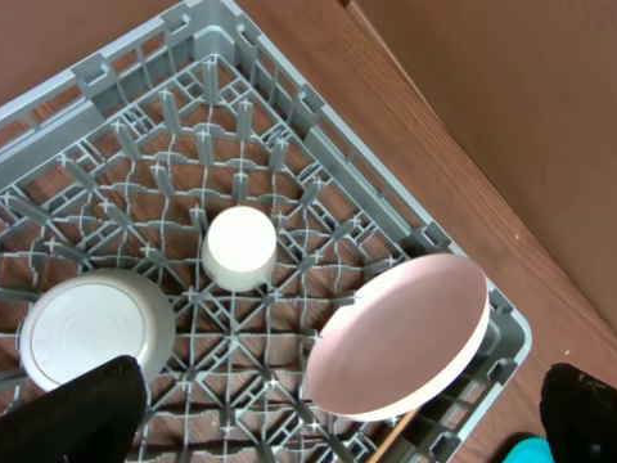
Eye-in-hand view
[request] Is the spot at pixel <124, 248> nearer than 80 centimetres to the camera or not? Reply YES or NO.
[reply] YES
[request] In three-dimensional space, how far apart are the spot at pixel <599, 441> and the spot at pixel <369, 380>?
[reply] 27.6 centimetres
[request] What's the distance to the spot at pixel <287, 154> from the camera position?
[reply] 50.1 centimetres
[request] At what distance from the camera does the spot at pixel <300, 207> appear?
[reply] 48.1 centimetres
